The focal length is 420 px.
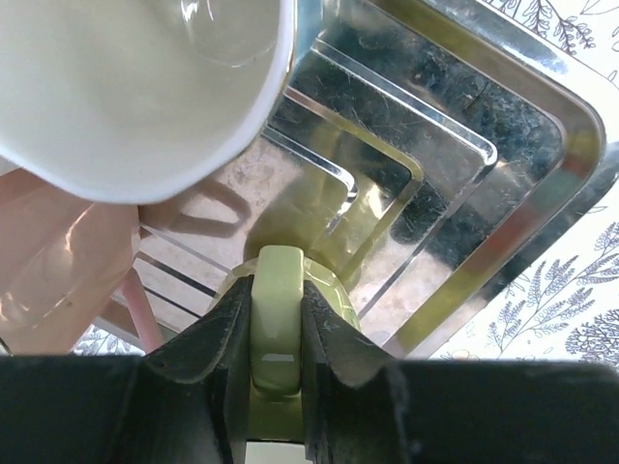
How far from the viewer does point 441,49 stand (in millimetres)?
170

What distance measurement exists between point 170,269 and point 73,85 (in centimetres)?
15.7

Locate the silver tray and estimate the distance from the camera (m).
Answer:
[548,127], 0.179 m

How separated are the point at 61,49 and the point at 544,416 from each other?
122 millimetres

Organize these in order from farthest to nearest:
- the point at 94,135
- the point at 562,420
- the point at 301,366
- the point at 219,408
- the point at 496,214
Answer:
1. the point at 496,214
2. the point at 301,366
3. the point at 94,135
4. the point at 219,408
5. the point at 562,420

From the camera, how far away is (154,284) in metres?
0.252

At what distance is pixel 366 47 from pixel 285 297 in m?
0.110

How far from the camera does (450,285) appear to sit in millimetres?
222

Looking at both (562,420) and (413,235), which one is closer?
(562,420)

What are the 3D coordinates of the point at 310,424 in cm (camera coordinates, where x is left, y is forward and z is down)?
(0.0, 10.2, 4.8)

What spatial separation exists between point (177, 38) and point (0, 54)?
0.101 meters

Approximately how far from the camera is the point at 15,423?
0.095ft

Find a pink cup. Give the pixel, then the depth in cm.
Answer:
(15, 261), 13.9 cm

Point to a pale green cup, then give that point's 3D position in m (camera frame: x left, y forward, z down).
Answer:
(278,290), at (0.010, 0.132, 0.019)

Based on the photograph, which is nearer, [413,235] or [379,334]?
[413,235]

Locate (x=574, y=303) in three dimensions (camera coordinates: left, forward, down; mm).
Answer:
(-135, 221, 37)

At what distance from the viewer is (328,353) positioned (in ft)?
0.273

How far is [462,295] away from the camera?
22.3 centimetres

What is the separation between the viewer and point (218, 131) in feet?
0.293

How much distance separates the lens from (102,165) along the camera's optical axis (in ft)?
0.302
